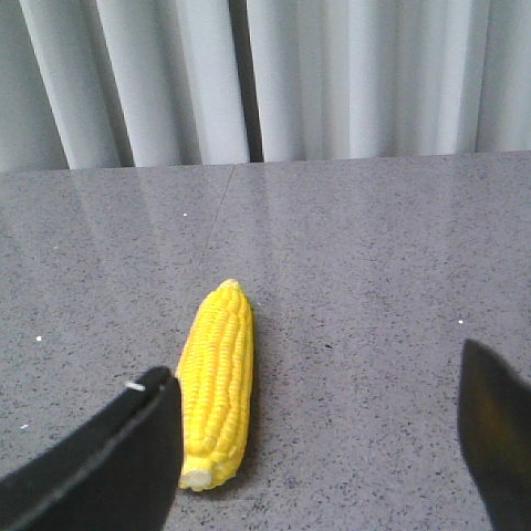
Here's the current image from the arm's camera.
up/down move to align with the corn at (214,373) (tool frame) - down by 11.2 centimetres
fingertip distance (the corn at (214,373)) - 22.4 centimetres
